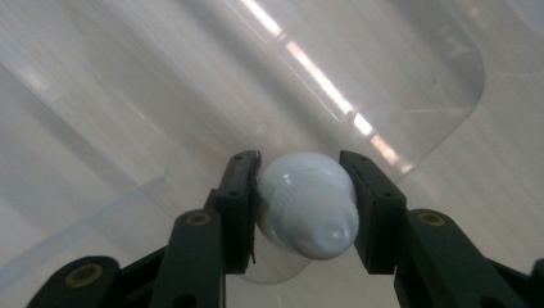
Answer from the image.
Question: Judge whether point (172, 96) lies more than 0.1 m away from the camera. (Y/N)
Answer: Y

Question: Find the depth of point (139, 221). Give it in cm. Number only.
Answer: 15.8

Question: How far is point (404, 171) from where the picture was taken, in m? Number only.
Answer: 0.153

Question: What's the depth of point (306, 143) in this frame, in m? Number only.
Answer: 0.149

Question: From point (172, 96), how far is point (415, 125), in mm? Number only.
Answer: 128

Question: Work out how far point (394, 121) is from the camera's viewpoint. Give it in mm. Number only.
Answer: 147

